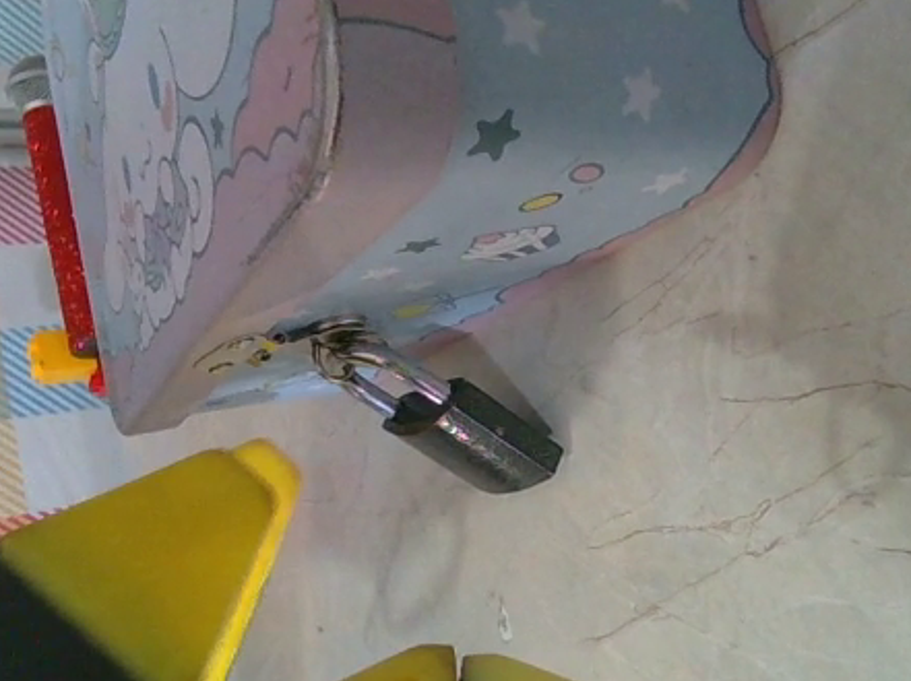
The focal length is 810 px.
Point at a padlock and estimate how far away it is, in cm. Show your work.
Location: (449, 419)
Edge pixels: (412, 445), (454, 379)
Size in the image = sqrt((454 - 412)**2 + (445 - 379)**2) = 78 px
Actual size ~ 1.6 cm
Distance from the camera = focal length * actual size / size in the image = 810 * 1.6 / 78 = 16.6 cm
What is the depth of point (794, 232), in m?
0.12
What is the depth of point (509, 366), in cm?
18.9
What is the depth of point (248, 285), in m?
0.11
